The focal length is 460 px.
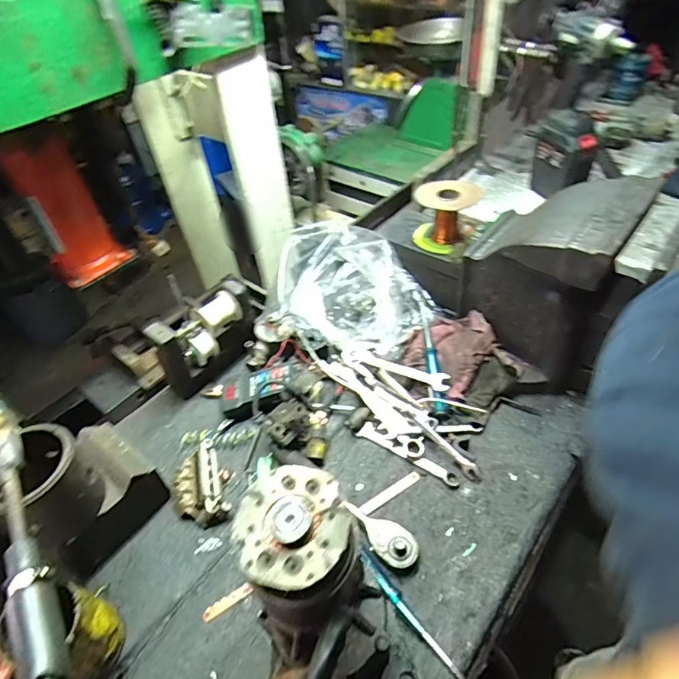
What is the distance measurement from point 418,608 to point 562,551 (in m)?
0.802

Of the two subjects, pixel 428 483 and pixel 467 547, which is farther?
pixel 428 483

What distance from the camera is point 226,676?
0.498m

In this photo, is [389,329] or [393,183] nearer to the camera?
[389,329]

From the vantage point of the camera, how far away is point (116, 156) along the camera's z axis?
2483mm

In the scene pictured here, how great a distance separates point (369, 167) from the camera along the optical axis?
1410mm

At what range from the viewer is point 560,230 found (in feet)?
1.812

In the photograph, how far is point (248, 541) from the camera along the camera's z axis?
27.6 cm

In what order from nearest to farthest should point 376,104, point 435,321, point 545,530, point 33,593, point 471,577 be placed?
point 33,593
point 471,577
point 545,530
point 435,321
point 376,104

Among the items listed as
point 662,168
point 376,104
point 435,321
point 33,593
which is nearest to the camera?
point 33,593

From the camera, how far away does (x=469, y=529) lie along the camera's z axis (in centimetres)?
57.7

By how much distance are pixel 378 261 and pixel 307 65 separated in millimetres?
1471

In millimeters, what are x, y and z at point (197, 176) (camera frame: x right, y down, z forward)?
(-345, -394, 1123)

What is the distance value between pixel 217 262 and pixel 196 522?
0.820 meters

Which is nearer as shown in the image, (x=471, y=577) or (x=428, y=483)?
(x=471, y=577)

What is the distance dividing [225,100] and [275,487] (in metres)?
0.719

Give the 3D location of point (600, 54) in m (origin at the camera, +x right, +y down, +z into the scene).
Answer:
(0.448, -0.490, 0.797)

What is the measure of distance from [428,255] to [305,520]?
54.4 cm

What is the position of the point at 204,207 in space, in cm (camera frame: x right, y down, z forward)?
(-34.5, -33.7, 118.6)

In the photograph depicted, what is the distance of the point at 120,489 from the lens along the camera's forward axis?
0.563 metres

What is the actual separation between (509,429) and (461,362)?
4.58 inches

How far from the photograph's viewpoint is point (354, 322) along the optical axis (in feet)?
2.758

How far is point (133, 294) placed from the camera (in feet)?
7.631
